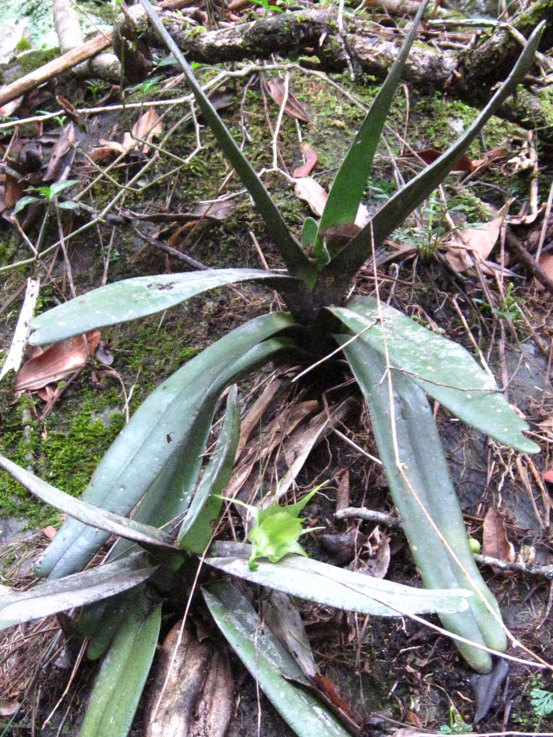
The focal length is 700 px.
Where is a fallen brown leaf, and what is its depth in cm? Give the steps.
Position in the image: (57, 362)
Opposite edges: (16, 386), (99, 337)
Size in pixels = √((99 - 16)² + (386 - 337)²) = 96 px
True size ≈ 6.6 cm
Distance from the camera = focal length × true size / size in pixels = 700 × 6.6 / 96 = 48.1 cm
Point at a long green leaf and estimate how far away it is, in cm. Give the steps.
Position in the image: (430, 496)
Opposite edges: (362, 343), (489, 670)
Size in pixels = √((489 - 362)² + (670 - 343)²) = 351 px
True size ≈ 15.9 cm
Distance from the camera = focal length × true size / size in pixels = 700 × 15.9 / 351 = 31.7 cm
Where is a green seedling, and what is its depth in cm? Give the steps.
Position in the image: (48, 196)
Opposite edges: (16, 203), (78, 182)
Size in pixels = √((78 - 16)² + (203 - 182)²) = 65 px
True size ≈ 4.6 cm
Distance from the camera = focal length × true size / size in pixels = 700 × 4.6 / 65 = 49.5 cm
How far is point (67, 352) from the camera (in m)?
0.47
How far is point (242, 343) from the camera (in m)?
0.38
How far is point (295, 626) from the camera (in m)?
0.33
